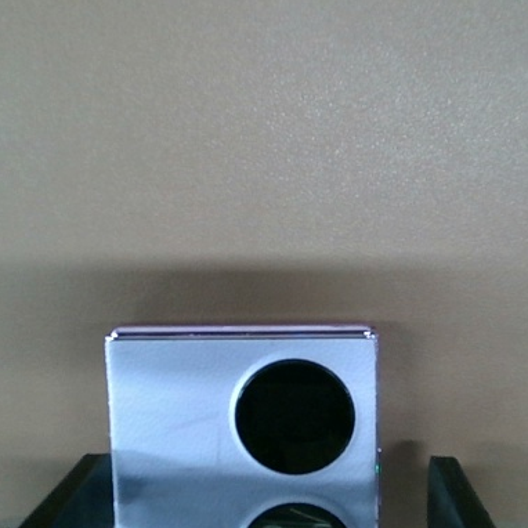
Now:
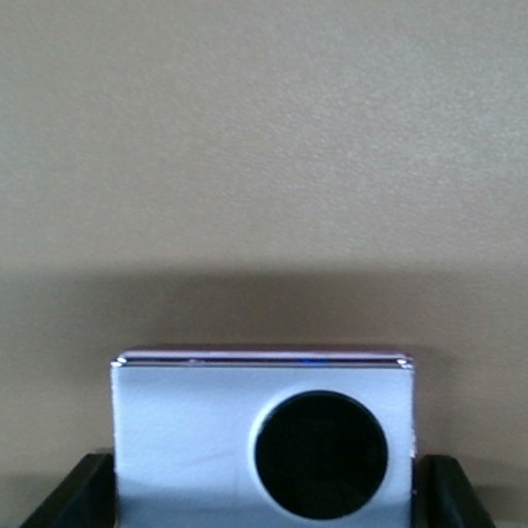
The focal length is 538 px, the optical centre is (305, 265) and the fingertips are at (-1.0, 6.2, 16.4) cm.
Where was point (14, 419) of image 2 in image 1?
[17, 402]
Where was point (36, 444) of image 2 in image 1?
[38, 427]
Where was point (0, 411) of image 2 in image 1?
[4, 393]
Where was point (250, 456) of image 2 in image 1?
[231, 419]
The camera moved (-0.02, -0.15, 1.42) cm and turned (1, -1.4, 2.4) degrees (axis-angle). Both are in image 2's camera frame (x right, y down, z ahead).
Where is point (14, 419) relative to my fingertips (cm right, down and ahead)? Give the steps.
In image 1: (17, 402)
Lens distortion: small
Without the rotation = (17, 402) rotated by (-1, 1.4, -2.4) degrees = (38, 422)
Shift in x = 38 - 14 = 24 px
Pixels from centre = 38 - 305 = -267 px
Depth = (focal length * move right - pixels from centre * move ahead) / shift = (538 * (-0.02) - (-267) * 1.42) / 24 = (-10.76 - (-379.14)) / 24 = 368.38 / 24 = 15.3 cm
Right of the camera = (x - centre x) * depth / focal length = (14 - 305) * 15.3 / 538 = -8.3 cm
Down from the camera = (y - centre y) * depth / focal length = (419 - 265) * 15.3 / 538 = 4.4 cm
Offset = (right, down, depth) - fingertips = (-8.3, 4.4, 15.3) - (-1.0, 6.2, 16.4) = (-7.3, -1.8, -1.1) cm
Is that point where the fingertips would close? no
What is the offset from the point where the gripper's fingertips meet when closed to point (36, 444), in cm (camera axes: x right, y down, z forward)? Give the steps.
In image 1: (38, 427)
Lens distortion: small
Without the rotation = (38, 427) rotated by (-1, 1.4, -2.4) degrees = (60, 446)
Shift in x = 60 - 36 = 24 px
Pixels from centre = 60 - 305 = -245 px
Depth = (focal length * move right - pixels from centre * move ahead) / shift = (538 * (-0.02) - (-245) * 1.42) / 24 = (-10.76 - (-347.9)) / 24 = 337.14 / 24 = 14.0 cm
Right of the camera = (x - centre x) * depth / focal length = (36 - 305) * 14.0 / 538 = -7.0 cm
Down from the camera = (y - centre y) * depth / focal length = (444 - 265) * 14.0 / 538 = 4.7 cm
Offset = (right, down, depth) - fingertips = (-7.0, 4.7, 14.0) - (-1.0, 6.2, 16.4) = (-6.0, -1.5, -2.4) cm
Is that point where the fingertips would close? no
